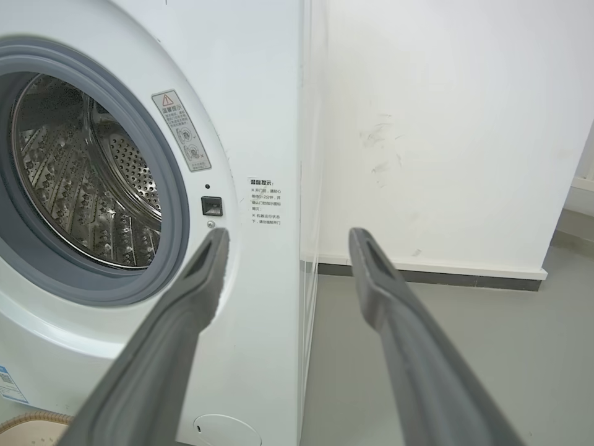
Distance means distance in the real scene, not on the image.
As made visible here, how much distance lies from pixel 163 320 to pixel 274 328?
321mm

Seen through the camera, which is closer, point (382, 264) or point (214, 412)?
point (382, 264)

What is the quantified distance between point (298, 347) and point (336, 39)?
2.332 ft

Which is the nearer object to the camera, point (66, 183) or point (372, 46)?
point (66, 183)

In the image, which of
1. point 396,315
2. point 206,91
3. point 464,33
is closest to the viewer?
point 396,315

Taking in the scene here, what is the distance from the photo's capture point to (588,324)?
0.83 metres

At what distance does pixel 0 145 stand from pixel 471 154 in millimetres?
988

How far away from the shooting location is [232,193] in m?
0.32

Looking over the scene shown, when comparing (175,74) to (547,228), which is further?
(547,228)

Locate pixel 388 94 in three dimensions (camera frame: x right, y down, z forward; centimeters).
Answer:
(23.4, -33.2, 79.2)

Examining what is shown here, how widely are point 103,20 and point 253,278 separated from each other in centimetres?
29.2

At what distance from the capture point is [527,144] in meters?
0.79

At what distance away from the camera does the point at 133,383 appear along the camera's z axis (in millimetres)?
59

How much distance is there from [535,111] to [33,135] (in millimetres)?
1072

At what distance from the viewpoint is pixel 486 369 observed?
70.3 centimetres

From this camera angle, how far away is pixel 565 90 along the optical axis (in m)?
0.73

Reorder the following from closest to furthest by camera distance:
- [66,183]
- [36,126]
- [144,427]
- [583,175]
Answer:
[144,427] → [36,126] → [66,183] → [583,175]

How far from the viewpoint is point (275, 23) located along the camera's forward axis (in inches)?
9.40

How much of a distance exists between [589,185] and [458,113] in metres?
0.92

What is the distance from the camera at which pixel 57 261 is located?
46.6 centimetres

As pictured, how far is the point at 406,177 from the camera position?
0.87m

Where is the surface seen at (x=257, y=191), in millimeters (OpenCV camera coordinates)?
(-39, -32, 301)

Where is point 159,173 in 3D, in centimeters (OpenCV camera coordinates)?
(-15.0, -5.4, 32.6)
